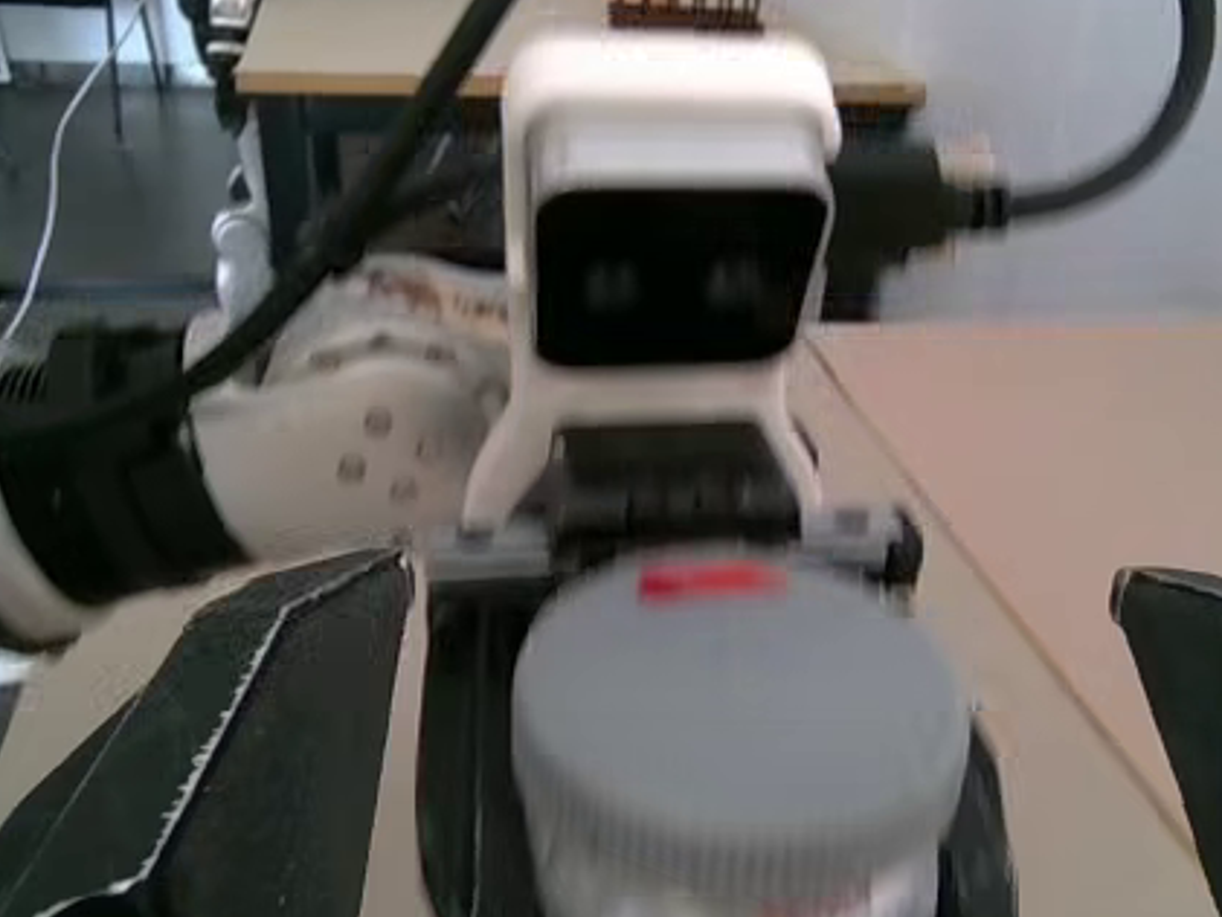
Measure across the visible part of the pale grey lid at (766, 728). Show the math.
Actual span: about 4.4 cm
Opposite edges: (514, 678), (961, 767)
Span in pixels = sqrt((961 - 514)^2 + (767 - 678)^2) = 456 px
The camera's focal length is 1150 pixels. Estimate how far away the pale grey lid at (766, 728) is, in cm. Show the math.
Distance from the camera = focal length * actual span / span in pixels = 1150 * 4.4 / 456 = 11.1 cm
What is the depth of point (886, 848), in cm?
10.3
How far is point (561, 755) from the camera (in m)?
0.10
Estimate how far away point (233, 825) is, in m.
0.07
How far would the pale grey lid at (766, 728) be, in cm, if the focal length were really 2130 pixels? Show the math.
Distance from the camera = focal length * actual span / span in pixels = 2130 * 4.4 / 456 = 20.6 cm
